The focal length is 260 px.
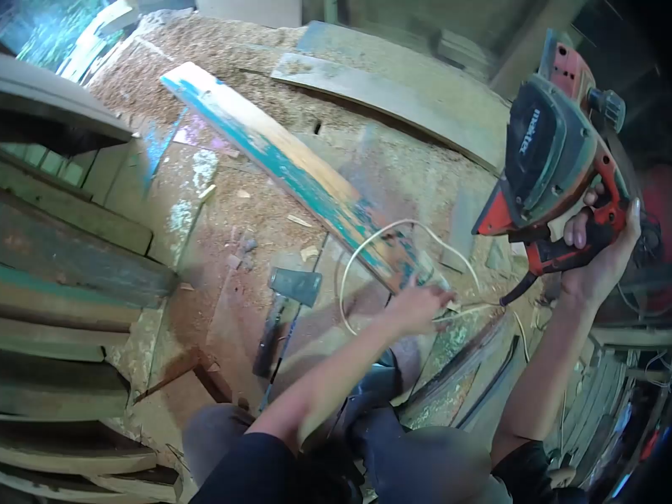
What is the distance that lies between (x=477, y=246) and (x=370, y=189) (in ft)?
1.054

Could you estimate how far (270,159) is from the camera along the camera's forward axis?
0.531m

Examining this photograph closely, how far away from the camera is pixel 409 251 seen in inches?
21.61

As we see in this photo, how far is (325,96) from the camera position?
599 millimetres

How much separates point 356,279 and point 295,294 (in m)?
0.143

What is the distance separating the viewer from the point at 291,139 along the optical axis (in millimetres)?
533

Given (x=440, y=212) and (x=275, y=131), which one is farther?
(x=440, y=212)

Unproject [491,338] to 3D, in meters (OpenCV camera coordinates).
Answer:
(0.403, 0.215, 0.548)

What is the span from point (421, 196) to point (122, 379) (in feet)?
3.235

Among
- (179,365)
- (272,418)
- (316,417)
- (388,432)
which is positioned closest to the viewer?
(272,418)

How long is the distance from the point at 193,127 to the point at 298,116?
0.963ft

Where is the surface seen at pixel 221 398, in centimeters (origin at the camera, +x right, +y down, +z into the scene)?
(-27.8, 36.7, 52.4)

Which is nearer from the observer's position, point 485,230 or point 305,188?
point 485,230

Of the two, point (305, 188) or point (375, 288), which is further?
point (375, 288)

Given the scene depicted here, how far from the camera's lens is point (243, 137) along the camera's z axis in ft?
1.725

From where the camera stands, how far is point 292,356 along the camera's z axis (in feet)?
1.832

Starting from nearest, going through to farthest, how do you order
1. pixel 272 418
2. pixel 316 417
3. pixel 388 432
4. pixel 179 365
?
pixel 272 418
pixel 316 417
pixel 388 432
pixel 179 365

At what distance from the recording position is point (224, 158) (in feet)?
1.906

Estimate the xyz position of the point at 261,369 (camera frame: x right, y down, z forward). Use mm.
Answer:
(-168, 274, 542)

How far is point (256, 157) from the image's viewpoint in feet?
1.770

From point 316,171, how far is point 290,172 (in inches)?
2.16

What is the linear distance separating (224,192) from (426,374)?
67.7cm

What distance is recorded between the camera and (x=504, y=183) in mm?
226
